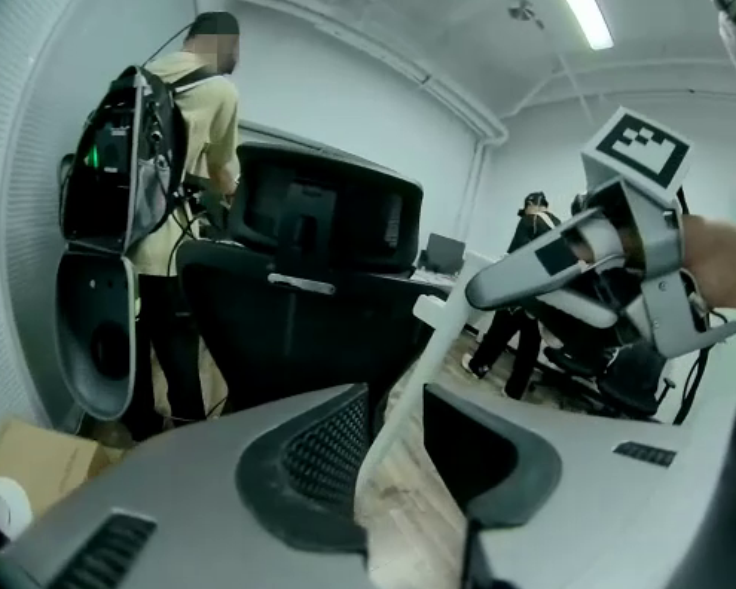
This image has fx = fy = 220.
Does pixel [307, 206] or pixel [430, 222] sit farther from the camera?

Looks like pixel [430, 222].

From where this photo was taken, how far away is pixel [483, 244]?

It's 2.76 metres away.

Kindly provide the distance between pixel [430, 222] and pixel [461, 234].

Somewhere around 0.60 metres.

does the camera sit more than 1.4 metres from pixel [498, 79]

yes

What distance separates pixel [461, 234] from the camera?

It's about 2.85 metres away.

